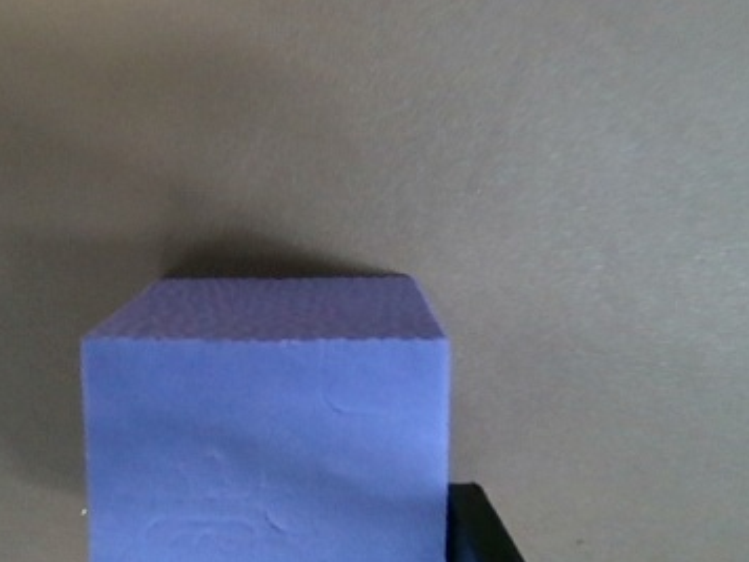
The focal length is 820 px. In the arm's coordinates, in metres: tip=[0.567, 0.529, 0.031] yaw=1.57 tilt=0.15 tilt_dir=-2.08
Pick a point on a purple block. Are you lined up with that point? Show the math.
Purple block: at (266, 487)
Spot straight below the gripper: (199, 499)
Gap right in the picture ~ 0.017 m
Gap up in the picture ~ 0.015 m
Picture right, in the arm's axes = (cos(yaw), sin(yaw)) = (cos(1.57), sin(1.57)) = (0.001, 1.000)
Picture up, in the arm's axes = (-sin(yaw), cos(yaw)) = (-1.000, 0.001)
Move = gap right * picture right + gap up * picture up = 0.017 * (0.001, 1.000) + 0.015 * (-1.000, 0.001) = (-0.015, 0.017) m
Goal = tip + move = (0.567, 0.529) + (-0.015, 0.017) = (0.552, 0.546) m
Length of the move = sqrt((-0.015)**2 + 0.017**2) = 0.023 m
Lined up (within 0.02 m)? 0.023 >= 0.02, so no
